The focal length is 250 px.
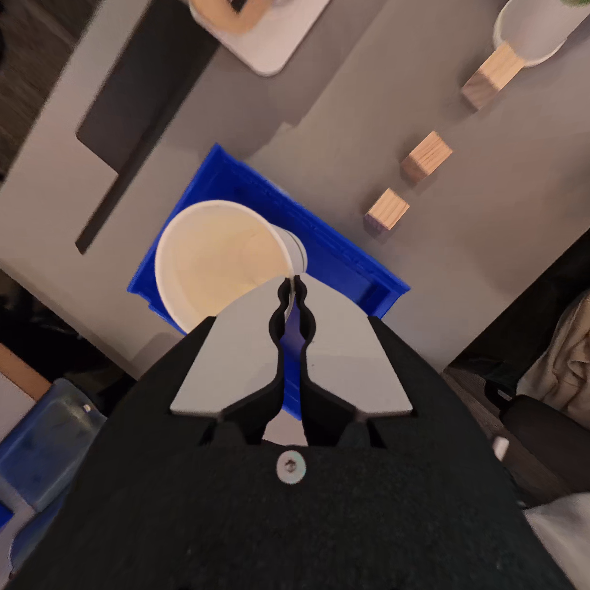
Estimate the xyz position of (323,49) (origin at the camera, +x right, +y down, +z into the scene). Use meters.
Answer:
(0.040, -0.349, 0.351)

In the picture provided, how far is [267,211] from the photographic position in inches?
15.15

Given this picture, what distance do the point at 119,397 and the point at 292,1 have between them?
719 mm

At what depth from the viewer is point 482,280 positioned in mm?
372

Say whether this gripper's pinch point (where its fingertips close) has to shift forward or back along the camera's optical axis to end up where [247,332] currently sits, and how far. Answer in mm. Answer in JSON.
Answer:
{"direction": "back", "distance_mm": 56}

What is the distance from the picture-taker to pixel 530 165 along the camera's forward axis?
1.138 ft

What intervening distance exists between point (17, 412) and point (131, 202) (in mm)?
350

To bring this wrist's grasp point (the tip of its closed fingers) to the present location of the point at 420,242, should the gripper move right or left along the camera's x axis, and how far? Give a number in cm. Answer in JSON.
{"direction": "right", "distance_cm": 19.0}

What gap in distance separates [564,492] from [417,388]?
1.788 m

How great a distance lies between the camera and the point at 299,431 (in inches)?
16.89

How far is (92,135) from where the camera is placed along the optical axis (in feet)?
1.301

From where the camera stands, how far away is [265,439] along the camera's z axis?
1.427ft

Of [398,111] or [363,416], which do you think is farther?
[398,111]

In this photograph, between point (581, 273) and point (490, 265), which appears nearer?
point (490, 265)

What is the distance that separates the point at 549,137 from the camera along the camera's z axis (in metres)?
0.340

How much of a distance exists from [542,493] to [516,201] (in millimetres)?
1521

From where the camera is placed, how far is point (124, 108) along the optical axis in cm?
38.6

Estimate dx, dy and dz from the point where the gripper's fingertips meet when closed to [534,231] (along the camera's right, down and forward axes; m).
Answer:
(0.346, -0.082, 0.214)

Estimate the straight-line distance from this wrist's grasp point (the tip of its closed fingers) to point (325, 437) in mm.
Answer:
286

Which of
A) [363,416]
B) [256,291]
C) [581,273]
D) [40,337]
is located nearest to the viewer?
[363,416]

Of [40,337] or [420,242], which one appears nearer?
[420,242]

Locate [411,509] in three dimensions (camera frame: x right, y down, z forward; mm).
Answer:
(20, 38, 43)

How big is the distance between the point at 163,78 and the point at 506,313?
0.740 m

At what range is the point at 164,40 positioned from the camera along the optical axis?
36.8 cm

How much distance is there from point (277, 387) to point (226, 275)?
0.122 metres

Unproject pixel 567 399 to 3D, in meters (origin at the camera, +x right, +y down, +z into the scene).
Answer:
(0.545, 0.210, 0.496)

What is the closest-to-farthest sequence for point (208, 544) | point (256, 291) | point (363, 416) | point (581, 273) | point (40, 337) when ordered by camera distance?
point (208, 544) < point (363, 416) < point (256, 291) < point (40, 337) < point (581, 273)
